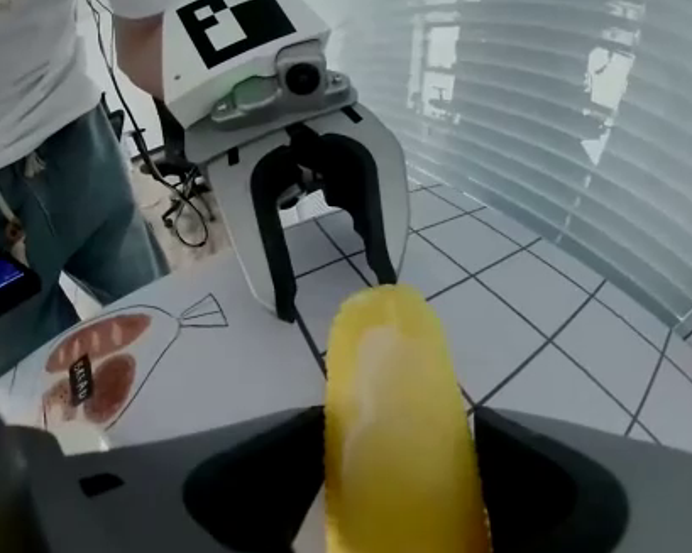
Tell me the distance from the viewpoint to the point at 569,180. A rough figure will do.
7 in
If you measured straight from the point at 400,205 to the point at 510,225 with a ruler, what would you get? A rough figure will do.
6 in
Of the point at 400,205 and the point at 432,295, which is a longer way from the camera?
the point at 432,295
What's the camera depth reading for the point at 510,225? A rough figure will do.
8 in
How do the point at 550,345 and the point at 474,70 compare, which is closer to the camera?
the point at 550,345
Quick one: depth of the point at 454,295? A rough figure will do.
6 in
